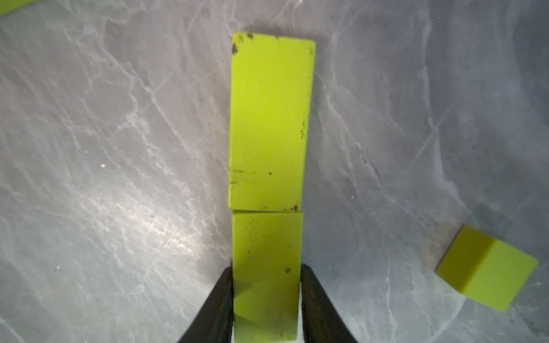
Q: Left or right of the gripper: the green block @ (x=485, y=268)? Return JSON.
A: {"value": "right"}
